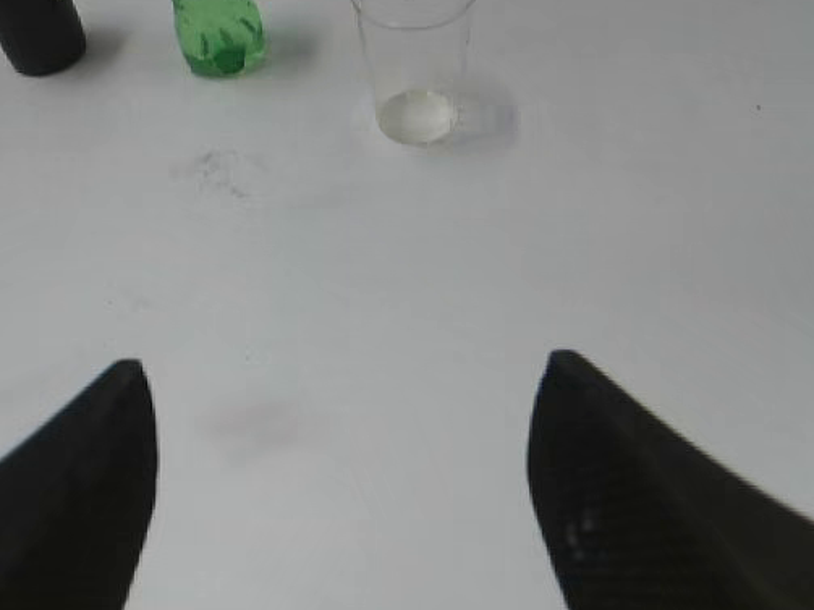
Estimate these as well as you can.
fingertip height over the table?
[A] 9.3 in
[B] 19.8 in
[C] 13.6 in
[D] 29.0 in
A
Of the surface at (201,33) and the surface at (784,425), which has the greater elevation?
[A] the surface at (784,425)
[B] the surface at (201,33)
B
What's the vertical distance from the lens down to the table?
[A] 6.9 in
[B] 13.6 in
B
